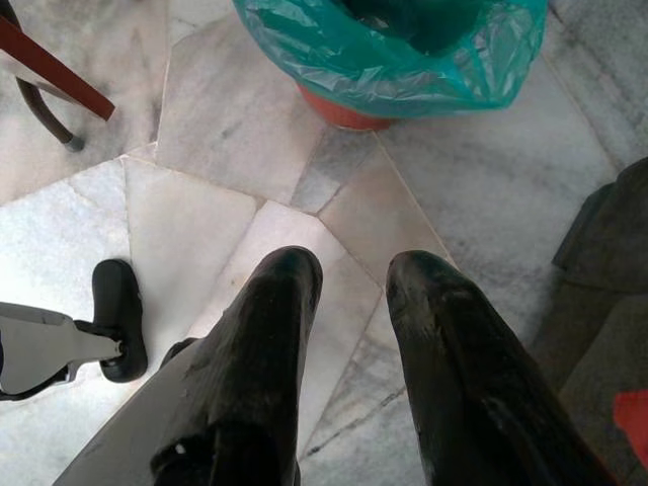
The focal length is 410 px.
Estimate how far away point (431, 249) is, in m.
0.633
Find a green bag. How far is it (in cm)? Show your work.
Location: (383, 58)
Opposite edges: (270, 58), (533, 58)
Size in pixels = 533 - 270 = 263 px
Real size ~ 22.3 cm
Depth = focal length * real size / size in pixels = 410 * 22.3 / 263 = 34.8 cm
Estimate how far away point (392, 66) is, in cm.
34.3
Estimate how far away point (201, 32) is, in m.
0.637
